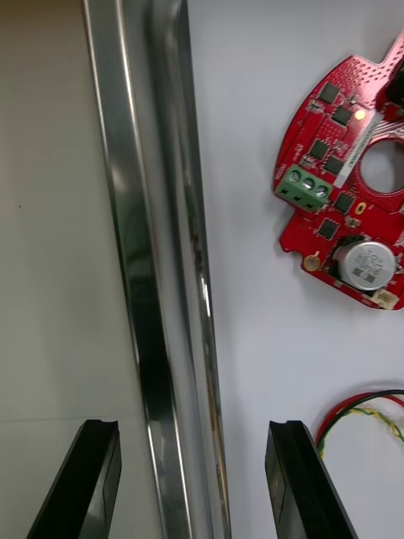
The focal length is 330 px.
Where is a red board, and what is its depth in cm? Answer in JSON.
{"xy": [349, 184], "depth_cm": 11.7}
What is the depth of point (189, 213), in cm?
12.1
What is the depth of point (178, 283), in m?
0.114
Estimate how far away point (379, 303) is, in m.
0.116
